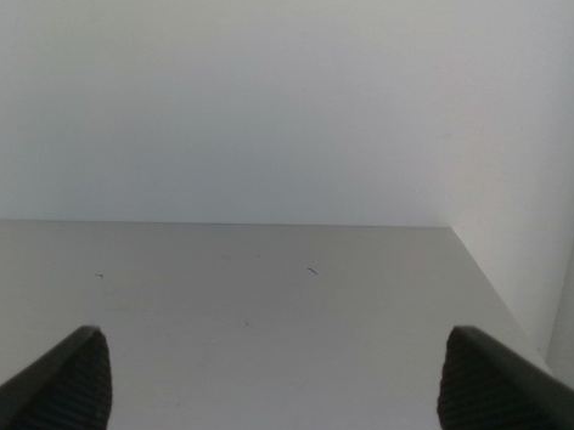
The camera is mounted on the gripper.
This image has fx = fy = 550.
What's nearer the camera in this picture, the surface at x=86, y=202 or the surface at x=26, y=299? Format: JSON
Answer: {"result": "surface at x=26, y=299"}
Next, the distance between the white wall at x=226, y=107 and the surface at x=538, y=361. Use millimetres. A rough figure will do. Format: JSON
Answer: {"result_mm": 380}
